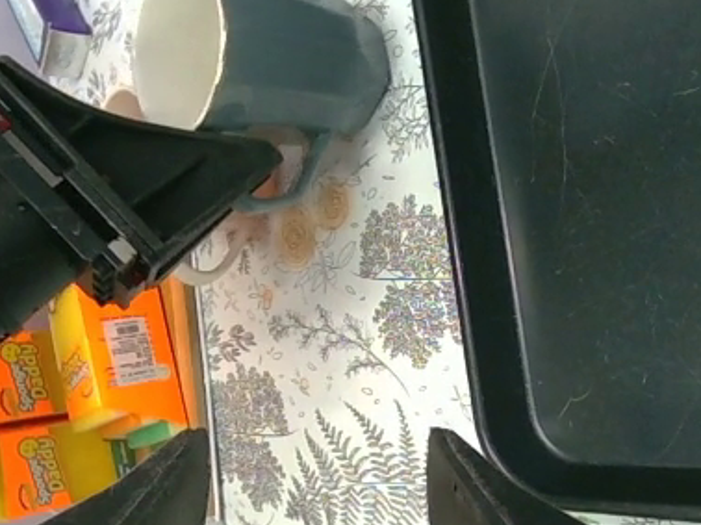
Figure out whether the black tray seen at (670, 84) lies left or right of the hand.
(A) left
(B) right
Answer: B
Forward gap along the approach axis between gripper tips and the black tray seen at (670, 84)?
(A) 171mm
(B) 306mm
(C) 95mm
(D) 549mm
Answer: A
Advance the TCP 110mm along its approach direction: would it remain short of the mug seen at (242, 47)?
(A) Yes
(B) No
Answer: A
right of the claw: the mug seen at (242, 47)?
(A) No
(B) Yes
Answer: A
